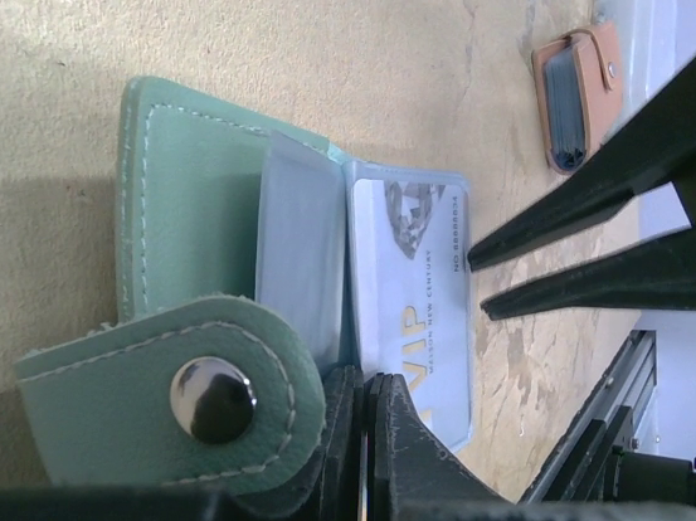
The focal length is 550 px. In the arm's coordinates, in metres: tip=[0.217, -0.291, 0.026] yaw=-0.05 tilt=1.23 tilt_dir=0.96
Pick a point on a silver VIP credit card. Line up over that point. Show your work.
Silver VIP credit card: pixel (410, 302)
Spot straight below the gripper: (316, 378)
Gap right in the picture ≈ 0.014 m
Gap up in the picture ≈ 0.023 m
Picture right, in the arm's axes = (cos(yaw), sin(yaw)) = (cos(-0.05), sin(-0.05)) = (0.999, -0.050)
Picture up, in the arm's axes = (-sin(yaw), cos(yaw)) = (0.050, 0.999)
Move = gap right * picture right + gap up * picture up = 0.014 * (0.999, -0.050) + 0.023 * (0.050, 0.999) = (0.015, 0.022) m
New position = tip + move = (0.217, -0.291) + (0.015, 0.022) = (0.232, -0.269) m
Length of the move = sqrt(0.015^2 + 0.022^2) = 0.027 m
Lined up before moving (within 0.02 m)? 0.027 >= 0.02, so no
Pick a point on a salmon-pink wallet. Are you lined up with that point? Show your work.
Salmon-pink wallet: pixel (577, 95)
Spot straight below the gripper: (316, 378)
Gap right in the picture ≈ 0.188 m
Gap up in the picture ≈ 0.154 m
Picture right, in the arm's axes = (cos(yaw), sin(yaw)) = (cos(-0.05), sin(-0.05)) = (0.999, -0.050)
Picture up, in the arm's axes = (-sin(yaw), cos(yaw)) = (0.050, 0.999)
Move = gap right * picture right + gap up * picture up = 0.188 * (0.999, -0.050) + 0.154 * (0.050, 0.999) = (0.196, 0.144) m
New position = tip + move = (0.217, -0.291) + (0.196, 0.144) = (0.413, -0.147) m
Length of the move = sqrt(0.196^2 + 0.144^2) = 0.243 m
Lined up (within 0.02 m)? 0.243 >= 0.02, so no
